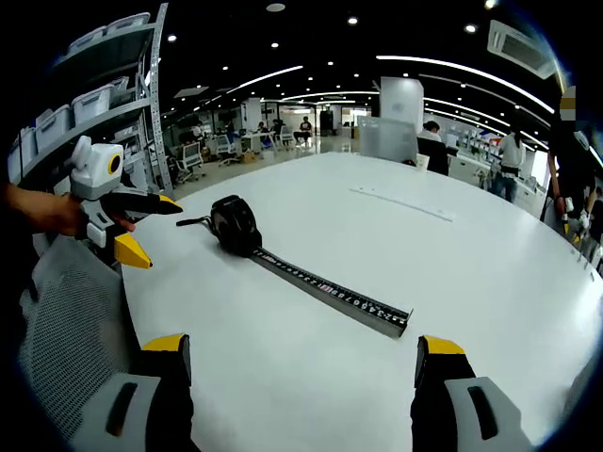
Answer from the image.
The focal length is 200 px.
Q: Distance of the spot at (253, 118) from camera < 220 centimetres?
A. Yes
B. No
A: B
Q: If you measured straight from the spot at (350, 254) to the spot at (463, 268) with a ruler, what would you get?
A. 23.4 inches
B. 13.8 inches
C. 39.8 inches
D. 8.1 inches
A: D
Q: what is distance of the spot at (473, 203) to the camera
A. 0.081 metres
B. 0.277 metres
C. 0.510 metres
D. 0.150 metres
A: C
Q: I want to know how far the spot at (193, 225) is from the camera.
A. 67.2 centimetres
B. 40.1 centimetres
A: B
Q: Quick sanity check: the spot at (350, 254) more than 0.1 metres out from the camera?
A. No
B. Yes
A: B
